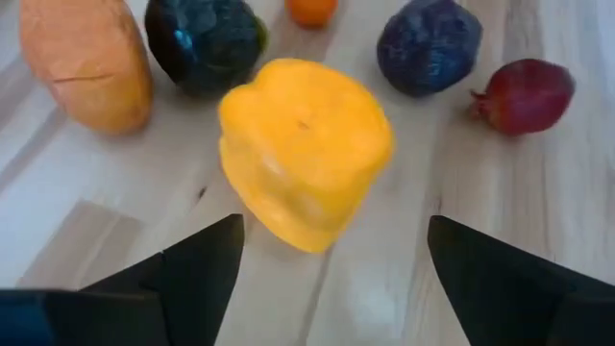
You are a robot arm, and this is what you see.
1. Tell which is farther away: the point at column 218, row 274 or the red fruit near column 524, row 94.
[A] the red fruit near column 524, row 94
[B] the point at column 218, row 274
A
